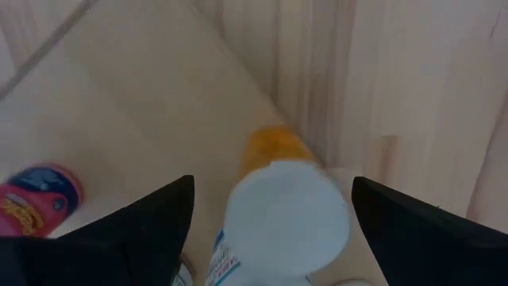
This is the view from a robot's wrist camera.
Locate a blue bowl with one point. Not in view.
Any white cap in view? Yes.
